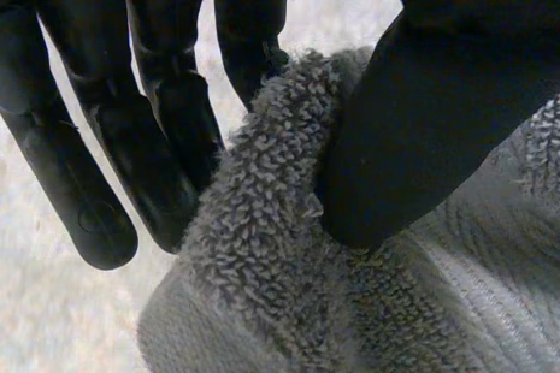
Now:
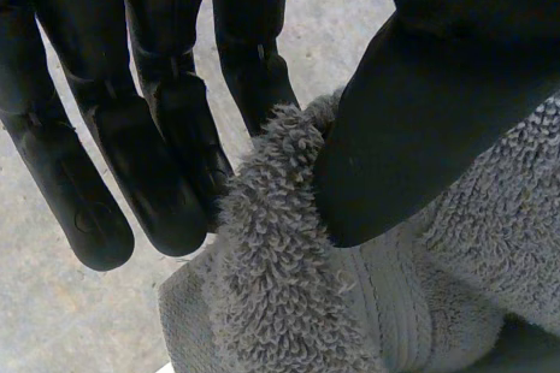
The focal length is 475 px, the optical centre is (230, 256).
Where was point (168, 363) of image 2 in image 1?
out of view
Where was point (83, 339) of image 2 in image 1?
out of view
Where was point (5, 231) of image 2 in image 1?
out of view
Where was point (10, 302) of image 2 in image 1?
out of view
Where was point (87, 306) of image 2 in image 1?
out of view
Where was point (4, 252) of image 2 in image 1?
out of view
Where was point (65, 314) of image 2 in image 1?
out of view
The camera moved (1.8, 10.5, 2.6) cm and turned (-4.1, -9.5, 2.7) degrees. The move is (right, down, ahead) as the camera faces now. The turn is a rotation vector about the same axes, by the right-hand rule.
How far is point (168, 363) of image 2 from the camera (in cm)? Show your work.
In image 1: out of view, so can't triangulate
Depth ≈ 64.3 cm
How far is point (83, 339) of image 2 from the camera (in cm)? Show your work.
In image 1: out of view, so can't triangulate
Depth ≈ 62.8 cm
